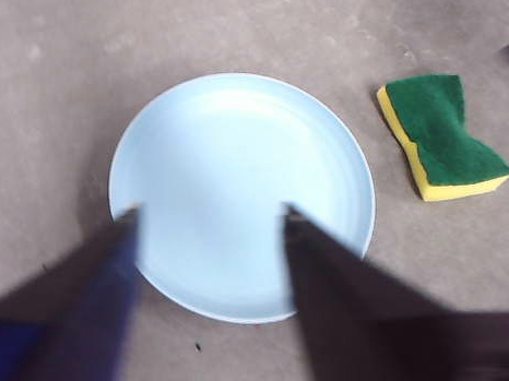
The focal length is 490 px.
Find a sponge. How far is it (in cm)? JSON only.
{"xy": [423, 107], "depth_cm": 42.1}
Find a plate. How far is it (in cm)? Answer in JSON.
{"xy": [228, 146], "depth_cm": 41.9}
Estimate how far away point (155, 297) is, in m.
0.36
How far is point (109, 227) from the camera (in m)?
0.11
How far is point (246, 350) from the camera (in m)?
0.35
